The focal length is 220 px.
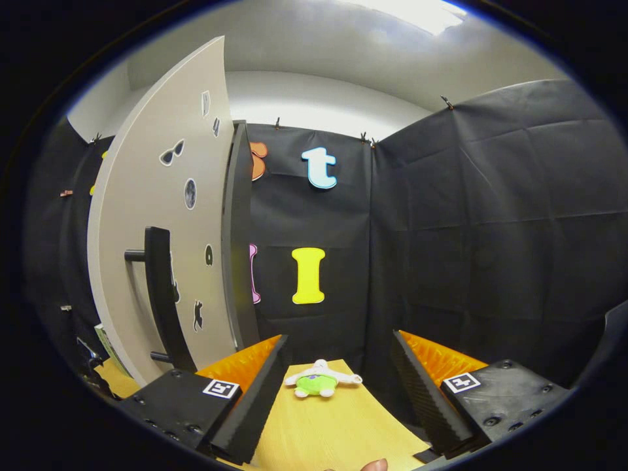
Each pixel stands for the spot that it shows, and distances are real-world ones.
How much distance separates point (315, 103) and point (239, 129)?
94.0 centimetres

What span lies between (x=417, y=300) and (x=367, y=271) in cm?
32.7

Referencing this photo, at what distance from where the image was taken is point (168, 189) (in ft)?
0.54

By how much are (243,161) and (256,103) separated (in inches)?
33.34

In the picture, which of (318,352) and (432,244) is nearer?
(432,244)

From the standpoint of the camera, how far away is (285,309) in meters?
0.87

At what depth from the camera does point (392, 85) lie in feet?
3.75

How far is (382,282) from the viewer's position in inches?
35.92

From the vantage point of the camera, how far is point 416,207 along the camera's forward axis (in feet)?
2.52

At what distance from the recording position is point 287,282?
880 millimetres

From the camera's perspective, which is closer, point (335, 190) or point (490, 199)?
point (490, 199)

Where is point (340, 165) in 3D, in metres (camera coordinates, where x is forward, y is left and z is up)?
(1.002, -0.128, 0.401)

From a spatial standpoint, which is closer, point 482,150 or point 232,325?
point 232,325

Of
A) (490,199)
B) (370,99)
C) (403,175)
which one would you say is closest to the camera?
(490,199)

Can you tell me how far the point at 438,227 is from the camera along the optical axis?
2.177 ft

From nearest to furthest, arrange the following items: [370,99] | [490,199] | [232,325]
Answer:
1. [232,325]
2. [490,199]
3. [370,99]

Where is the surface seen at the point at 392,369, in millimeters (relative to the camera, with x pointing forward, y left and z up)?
(751, -355, -726)

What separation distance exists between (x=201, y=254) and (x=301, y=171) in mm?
770

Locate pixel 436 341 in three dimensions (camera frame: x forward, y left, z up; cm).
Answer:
(59.0, -44.4, -44.9)

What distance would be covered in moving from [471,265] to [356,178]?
28.62 inches

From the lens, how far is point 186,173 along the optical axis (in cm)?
20.4

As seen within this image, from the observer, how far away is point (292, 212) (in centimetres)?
90.7

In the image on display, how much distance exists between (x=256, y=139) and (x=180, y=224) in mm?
842
